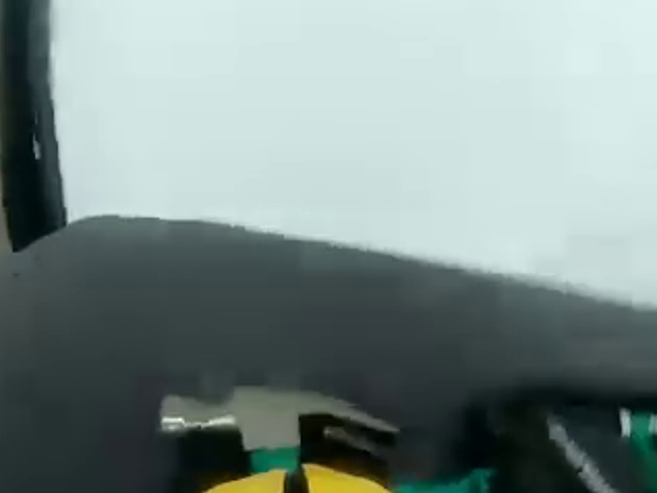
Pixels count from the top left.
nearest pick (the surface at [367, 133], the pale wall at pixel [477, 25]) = the pale wall at pixel [477, 25]
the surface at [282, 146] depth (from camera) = 38 cm
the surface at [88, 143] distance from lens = 40 cm
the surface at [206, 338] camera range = 25 cm
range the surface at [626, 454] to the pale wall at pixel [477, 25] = 31 cm
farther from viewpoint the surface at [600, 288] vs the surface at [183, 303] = the surface at [600, 288]
